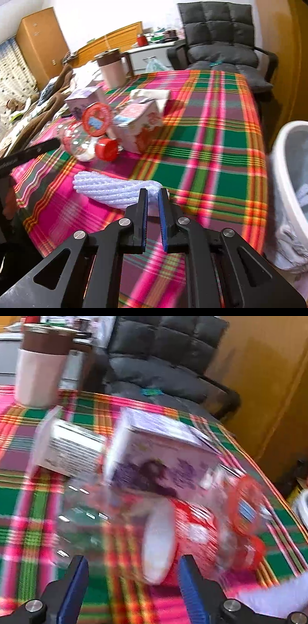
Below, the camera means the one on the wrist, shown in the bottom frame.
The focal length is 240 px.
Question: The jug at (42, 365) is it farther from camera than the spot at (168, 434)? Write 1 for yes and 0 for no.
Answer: 1

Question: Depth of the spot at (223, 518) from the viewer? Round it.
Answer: approximately 16 centimeters

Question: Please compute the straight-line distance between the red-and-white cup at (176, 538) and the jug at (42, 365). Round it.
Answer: approximately 32 centimeters

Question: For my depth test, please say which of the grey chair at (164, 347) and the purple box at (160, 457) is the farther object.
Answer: the grey chair

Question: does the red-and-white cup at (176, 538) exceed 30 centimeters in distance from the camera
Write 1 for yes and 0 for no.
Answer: 0

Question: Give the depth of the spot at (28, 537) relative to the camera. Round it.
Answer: approximately 15 centimeters

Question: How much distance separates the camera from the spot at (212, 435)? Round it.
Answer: approximately 48 centimeters

